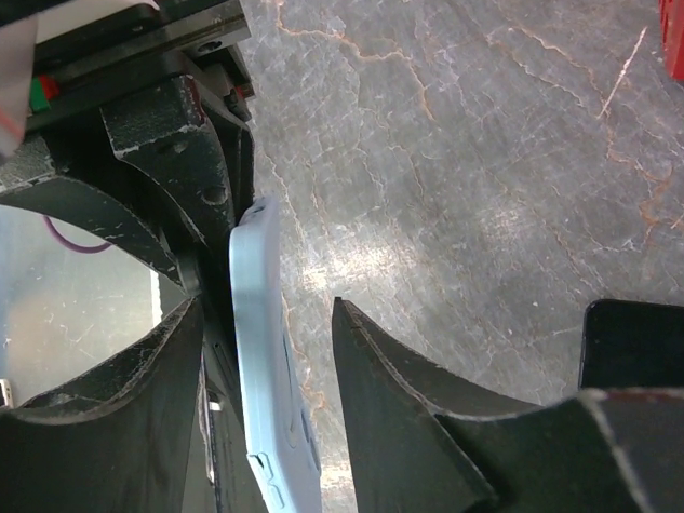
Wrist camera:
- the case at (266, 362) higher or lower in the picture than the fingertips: lower
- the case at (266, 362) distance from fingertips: 1.9 centimeters
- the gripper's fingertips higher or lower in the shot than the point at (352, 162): lower
